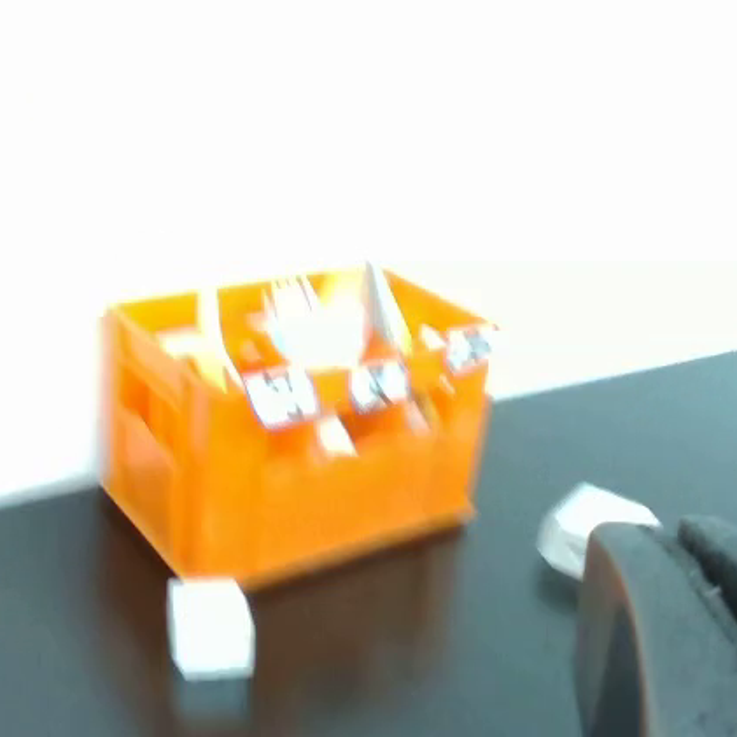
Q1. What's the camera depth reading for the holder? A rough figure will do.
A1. 57 centimetres.

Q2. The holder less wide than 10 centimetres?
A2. No.

